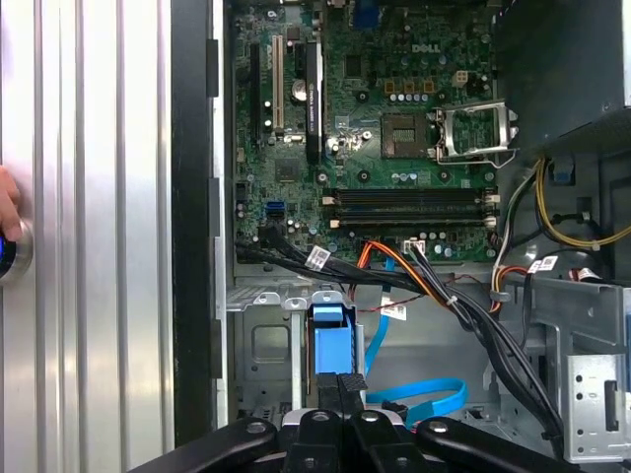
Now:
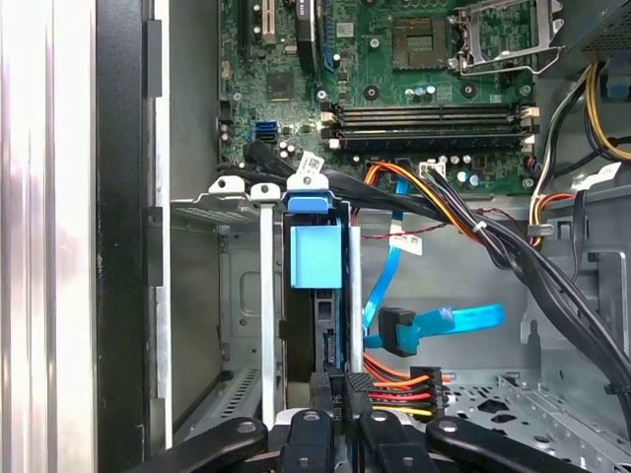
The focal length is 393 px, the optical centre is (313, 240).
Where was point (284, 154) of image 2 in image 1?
[291, 229]
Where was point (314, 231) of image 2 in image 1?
[331, 332]
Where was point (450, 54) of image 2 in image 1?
[429, 145]
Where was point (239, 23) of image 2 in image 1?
[251, 114]
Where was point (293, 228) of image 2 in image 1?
[316, 330]
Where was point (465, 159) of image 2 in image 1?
[441, 235]
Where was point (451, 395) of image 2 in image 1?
hidden
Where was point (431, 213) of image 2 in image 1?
[413, 288]
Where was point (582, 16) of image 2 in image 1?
[531, 131]
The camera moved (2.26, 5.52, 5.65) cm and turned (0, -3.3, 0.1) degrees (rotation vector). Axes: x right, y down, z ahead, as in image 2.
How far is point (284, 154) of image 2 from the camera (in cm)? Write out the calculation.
Match in image 1: (291, 229)
Lens distortion: small
With the camera's turn undone = (291, 229) rotated by (0, 3.3, -0.1) degrees = (314, 229)
Shift in y = 229 - 154 = 75 px
Pixels from centre = 229 - 240 = -11 px
Depth = (focal length * move down - pixels from centre * move ahead) / shift = (393 * 5.52 - (-11) * 5.65) / 75 = (2169.36 - (-62.15)) / 75 = 2231.51 / 75 = 29.8 cm
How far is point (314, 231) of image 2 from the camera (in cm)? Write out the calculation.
Match in image 1: (331, 332)
Lens distortion: small
With the camera's turn undone = (331, 332) rotated by (0, 3.3, -0.1) degrees = (354, 332)
Shift in y = 332 - 231 = 101 px
Pixels from centre = 332 - 240 = 92 px
Depth = (focal length * move down - pixels from centre * move ahead) / shift = (393 * 5.52 - 92 * 5.65) / 101 = (2169.36 - 519.8) / 101 = 1649.56 / 101 = 16.3 cm
